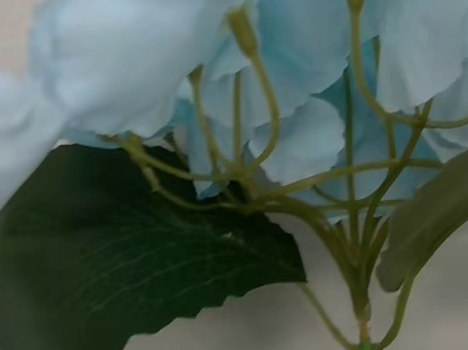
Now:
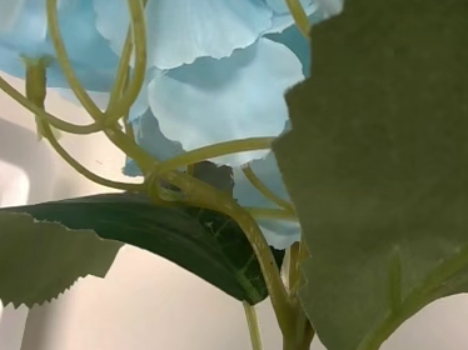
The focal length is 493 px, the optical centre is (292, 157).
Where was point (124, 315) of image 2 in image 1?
out of view
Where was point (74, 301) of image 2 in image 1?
out of view
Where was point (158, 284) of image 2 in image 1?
out of view
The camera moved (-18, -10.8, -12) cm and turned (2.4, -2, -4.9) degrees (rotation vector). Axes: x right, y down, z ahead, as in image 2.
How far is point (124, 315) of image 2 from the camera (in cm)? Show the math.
Match in image 1: out of view, so can't triangulate
Estimated depth ≈ 26.7 cm
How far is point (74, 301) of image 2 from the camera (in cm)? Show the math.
Match in image 1: out of view, so can't triangulate
Estimated depth ≈ 26.6 cm
